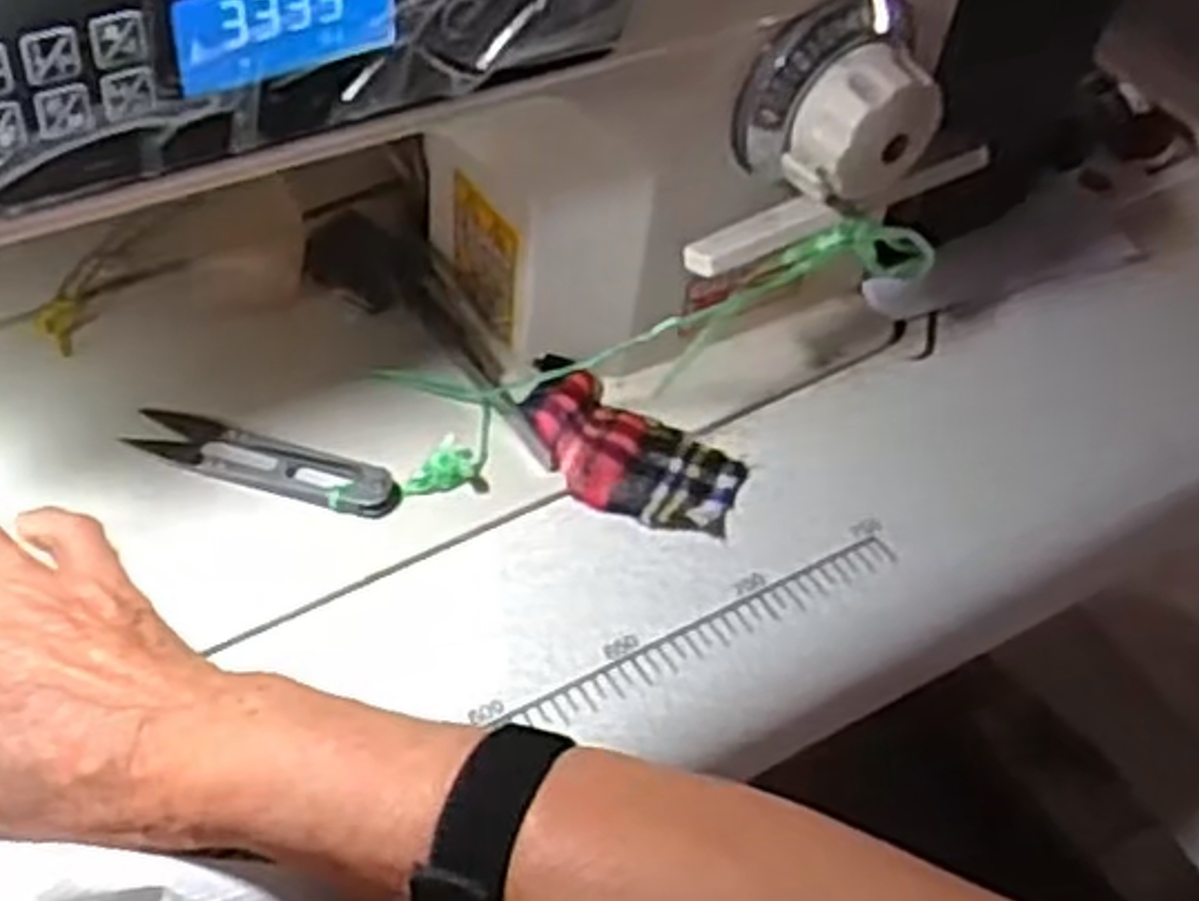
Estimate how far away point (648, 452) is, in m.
0.462
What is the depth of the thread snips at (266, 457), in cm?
47.0
